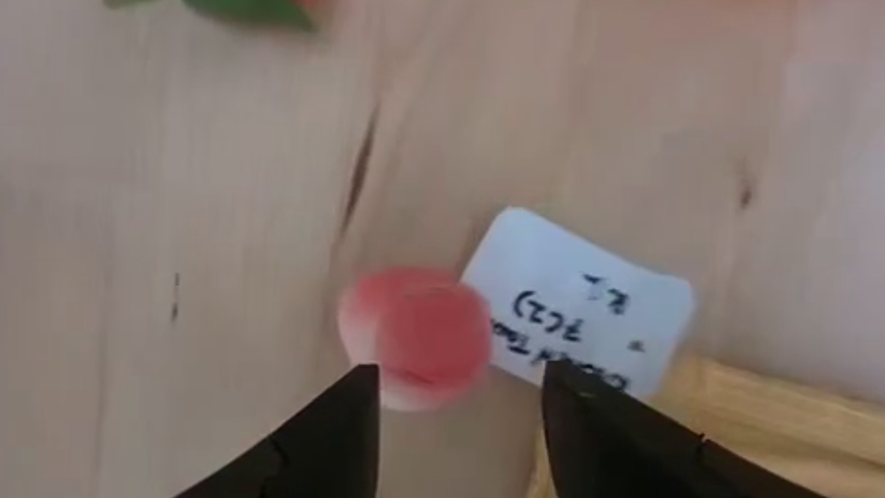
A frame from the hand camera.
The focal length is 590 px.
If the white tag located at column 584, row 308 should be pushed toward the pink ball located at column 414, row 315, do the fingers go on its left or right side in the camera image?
Right.
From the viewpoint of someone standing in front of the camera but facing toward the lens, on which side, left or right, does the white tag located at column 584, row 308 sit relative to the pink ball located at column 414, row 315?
Left.
